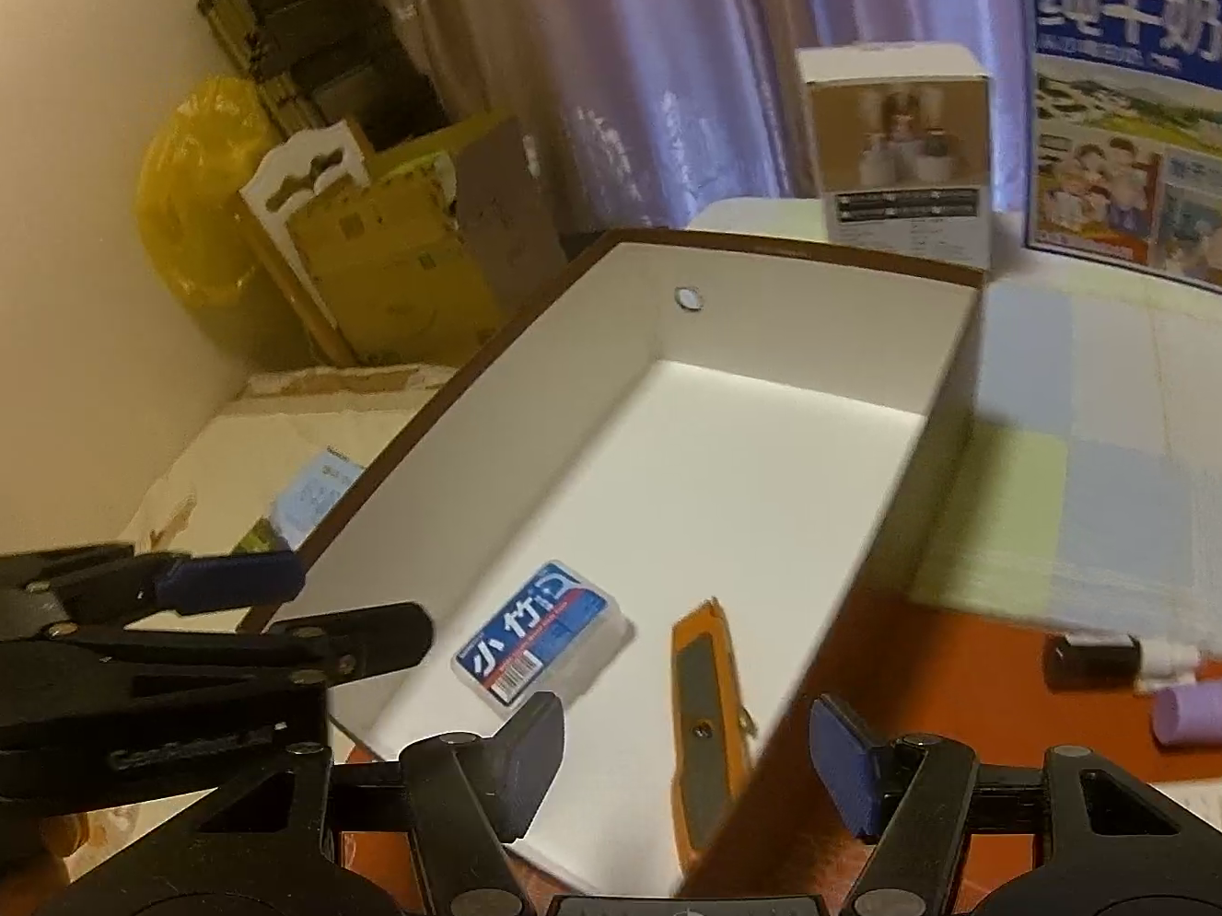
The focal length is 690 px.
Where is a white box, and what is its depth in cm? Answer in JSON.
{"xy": [896, 115], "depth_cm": 39.7}
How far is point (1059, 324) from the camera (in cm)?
45.5
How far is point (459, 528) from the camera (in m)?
0.39
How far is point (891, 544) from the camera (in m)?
0.26
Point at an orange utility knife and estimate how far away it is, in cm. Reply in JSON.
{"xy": [712, 726], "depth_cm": 30.6}
